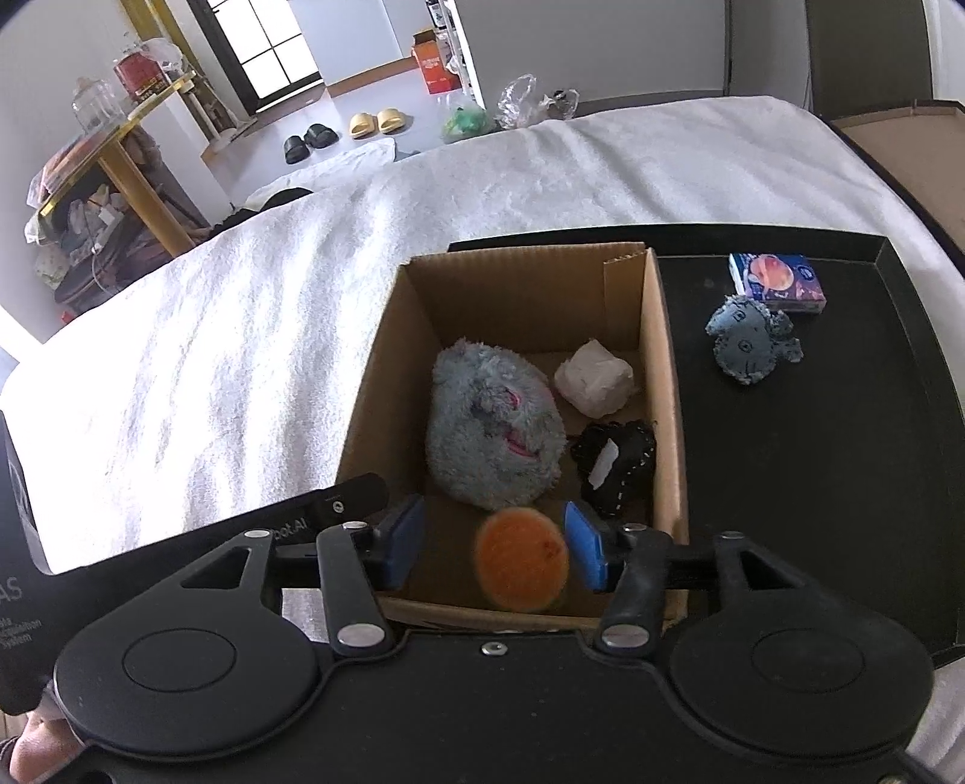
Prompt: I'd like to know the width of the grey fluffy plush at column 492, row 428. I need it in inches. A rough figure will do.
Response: 3 inches

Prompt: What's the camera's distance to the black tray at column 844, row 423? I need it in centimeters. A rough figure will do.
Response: 23 centimeters

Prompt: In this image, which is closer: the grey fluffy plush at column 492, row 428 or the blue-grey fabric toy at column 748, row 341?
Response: The grey fluffy plush

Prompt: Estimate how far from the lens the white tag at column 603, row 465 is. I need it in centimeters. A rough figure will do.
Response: 23 centimeters

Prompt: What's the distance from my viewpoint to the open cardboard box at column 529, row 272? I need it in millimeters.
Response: 252 millimeters

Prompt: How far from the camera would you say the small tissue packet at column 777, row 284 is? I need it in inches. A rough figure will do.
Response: 11 inches

